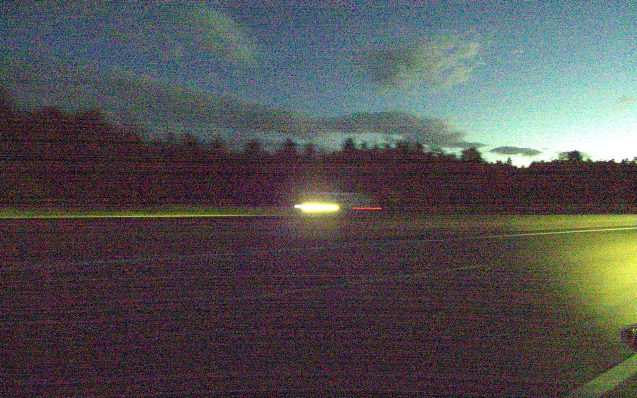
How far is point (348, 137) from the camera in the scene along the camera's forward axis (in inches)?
3006

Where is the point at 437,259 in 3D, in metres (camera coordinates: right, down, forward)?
(2.95, 1.40, 8.23)

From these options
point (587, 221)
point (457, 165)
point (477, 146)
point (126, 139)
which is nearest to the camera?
point (587, 221)

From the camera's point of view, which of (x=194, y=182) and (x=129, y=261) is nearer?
(x=129, y=261)

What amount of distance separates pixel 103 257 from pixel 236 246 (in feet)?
10.6

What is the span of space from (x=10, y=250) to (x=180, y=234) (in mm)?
3433

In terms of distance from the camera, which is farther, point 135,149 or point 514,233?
point 135,149

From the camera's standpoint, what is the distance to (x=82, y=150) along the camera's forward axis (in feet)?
139

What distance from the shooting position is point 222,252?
27.7 feet

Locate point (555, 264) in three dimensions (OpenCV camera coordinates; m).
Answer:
(5.67, 1.48, 7.91)

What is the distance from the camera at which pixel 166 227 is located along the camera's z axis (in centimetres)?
880

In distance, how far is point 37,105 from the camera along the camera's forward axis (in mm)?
39842

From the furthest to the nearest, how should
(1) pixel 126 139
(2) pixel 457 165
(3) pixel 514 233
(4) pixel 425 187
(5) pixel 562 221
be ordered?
(2) pixel 457 165 → (4) pixel 425 187 → (1) pixel 126 139 → (5) pixel 562 221 → (3) pixel 514 233

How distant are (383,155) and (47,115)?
55729 mm

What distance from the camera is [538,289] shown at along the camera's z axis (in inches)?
218

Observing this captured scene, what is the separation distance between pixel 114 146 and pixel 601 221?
50.4 metres

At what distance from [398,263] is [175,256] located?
5.21 metres

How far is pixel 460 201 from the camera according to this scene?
60.1 meters

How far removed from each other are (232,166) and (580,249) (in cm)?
5297

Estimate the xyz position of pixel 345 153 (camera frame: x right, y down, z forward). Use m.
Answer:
(4.92, -9.32, 66.06)

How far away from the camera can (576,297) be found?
5147 mm

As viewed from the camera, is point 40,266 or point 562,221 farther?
point 562,221

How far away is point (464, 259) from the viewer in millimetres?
8266
